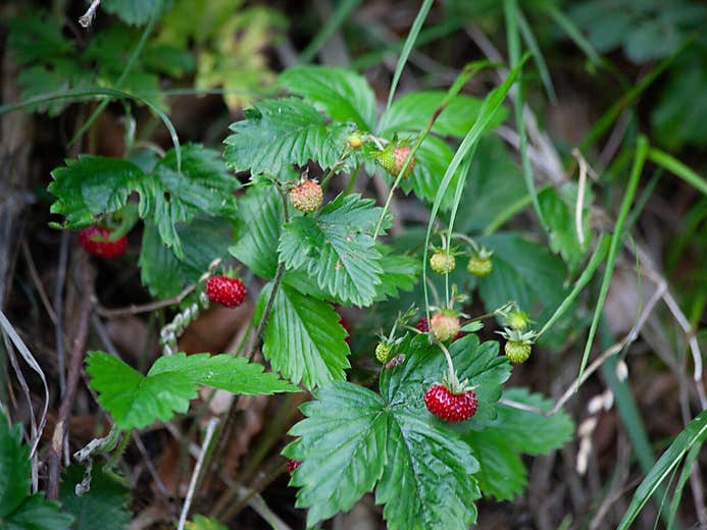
By my estimate, the strawberry leaf at (398,445) is 11.2 inches from the camera.
The nearer to the camera, of the ripe red strawberry at (451,403) and pixel (244,67), is the ripe red strawberry at (451,403).
Measured from the camera, the closer of pixel (188,187) and pixel (57,529) is pixel (57,529).
As the crow flies, the ripe red strawberry at (451,403) to the green grass blade at (465,154) is 2.8 inches.
The 3D distance between the strawberry leaf at (398,445) and pixel (312,254) comes to 2.0 inches.
Along the camera's viewing axis, the green grass blade at (465,154) is 12.1 inches out.
The camera sees pixel (312,254) at a depth of 11.2 inches.
